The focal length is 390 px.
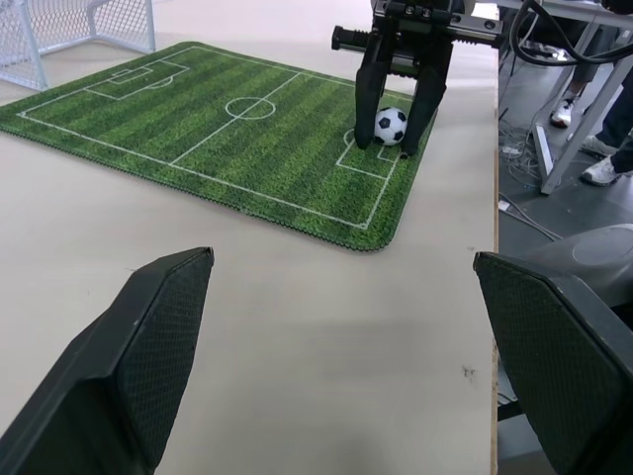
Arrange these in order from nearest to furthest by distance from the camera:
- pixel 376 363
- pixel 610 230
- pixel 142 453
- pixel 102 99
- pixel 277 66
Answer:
pixel 142 453 → pixel 376 363 → pixel 102 99 → pixel 277 66 → pixel 610 230

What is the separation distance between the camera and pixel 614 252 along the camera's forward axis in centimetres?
38.9

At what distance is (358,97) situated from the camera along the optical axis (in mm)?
229

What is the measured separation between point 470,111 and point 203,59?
0.223 metres

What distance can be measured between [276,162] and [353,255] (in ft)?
0.252

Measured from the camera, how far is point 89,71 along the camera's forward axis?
0.942ft

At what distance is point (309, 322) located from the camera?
0.138m

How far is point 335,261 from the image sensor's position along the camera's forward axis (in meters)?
0.161

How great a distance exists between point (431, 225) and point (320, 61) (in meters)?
0.237

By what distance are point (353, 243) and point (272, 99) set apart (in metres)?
0.156

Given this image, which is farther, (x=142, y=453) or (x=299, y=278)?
(x=299, y=278)

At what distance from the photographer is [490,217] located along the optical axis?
19.8 centimetres

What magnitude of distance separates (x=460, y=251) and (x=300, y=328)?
8.4 cm

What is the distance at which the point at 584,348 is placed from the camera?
63 mm

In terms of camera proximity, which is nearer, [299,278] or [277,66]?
[299,278]

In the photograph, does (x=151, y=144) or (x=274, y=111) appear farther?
(x=274, y=111)

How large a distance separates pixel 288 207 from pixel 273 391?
8.8cm

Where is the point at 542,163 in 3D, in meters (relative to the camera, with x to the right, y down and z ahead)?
(1.028, -0.341, 1.758)

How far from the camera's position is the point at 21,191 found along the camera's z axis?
0.175 metres

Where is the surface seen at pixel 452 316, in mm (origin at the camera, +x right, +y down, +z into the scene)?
(51, 29, 146)

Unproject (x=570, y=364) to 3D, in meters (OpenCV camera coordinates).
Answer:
(0.044, 0.022, 0.066)

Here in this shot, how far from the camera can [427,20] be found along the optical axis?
8.62 inches

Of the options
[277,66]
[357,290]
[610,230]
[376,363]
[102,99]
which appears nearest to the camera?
[376,363]
